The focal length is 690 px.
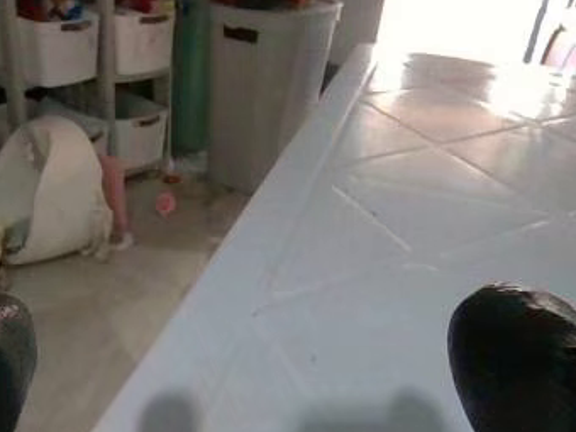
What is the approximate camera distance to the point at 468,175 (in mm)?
440

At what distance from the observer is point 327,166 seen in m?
0.43

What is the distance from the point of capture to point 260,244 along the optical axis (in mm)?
327

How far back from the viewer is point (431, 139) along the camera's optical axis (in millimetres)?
494

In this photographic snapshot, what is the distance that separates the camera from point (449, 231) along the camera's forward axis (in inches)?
14.29

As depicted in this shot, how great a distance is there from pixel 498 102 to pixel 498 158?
0.439 feet

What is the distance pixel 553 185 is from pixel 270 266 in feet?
0.71

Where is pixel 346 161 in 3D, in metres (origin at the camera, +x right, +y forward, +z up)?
(0.035, 0.441, 0.032)

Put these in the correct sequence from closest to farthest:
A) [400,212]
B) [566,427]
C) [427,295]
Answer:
[566,427]
[427,295]
[400,212]

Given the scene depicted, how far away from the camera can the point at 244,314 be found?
0.27m

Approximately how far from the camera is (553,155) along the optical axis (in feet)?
1.61

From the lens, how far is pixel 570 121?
568 millimetres

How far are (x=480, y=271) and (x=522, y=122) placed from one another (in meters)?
0.26

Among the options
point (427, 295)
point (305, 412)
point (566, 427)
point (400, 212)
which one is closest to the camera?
point (566, 427)

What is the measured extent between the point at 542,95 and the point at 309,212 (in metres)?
0.34

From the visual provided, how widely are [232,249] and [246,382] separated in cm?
9.7

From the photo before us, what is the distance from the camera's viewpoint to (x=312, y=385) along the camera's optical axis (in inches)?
9.34

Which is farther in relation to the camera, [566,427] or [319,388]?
[319,388]

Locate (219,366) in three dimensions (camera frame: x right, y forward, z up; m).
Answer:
(-0.024, 0.240, -0.053)

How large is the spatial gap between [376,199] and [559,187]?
12.3cm

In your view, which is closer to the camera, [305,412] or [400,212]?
[305,412]

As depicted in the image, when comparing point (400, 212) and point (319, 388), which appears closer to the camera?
point (319, 388)

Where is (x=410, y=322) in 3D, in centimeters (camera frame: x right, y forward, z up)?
(4.8, 28.0, -4.3)
